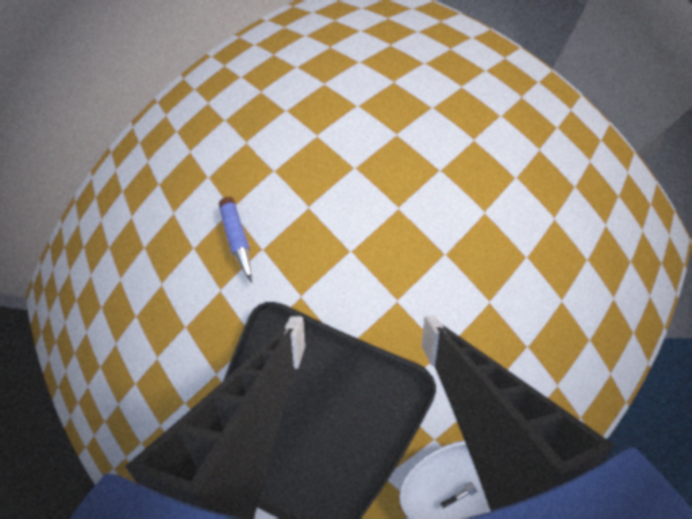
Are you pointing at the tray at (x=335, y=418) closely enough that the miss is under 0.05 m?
no
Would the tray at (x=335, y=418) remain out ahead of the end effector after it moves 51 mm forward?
no
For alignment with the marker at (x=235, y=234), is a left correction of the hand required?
yes
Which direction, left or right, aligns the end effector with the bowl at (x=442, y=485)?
Going by the photo, right.
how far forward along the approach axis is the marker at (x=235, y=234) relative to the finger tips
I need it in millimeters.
About 83 mm along the axis.
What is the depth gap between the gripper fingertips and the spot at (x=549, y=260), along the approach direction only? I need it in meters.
About 0.062 m.
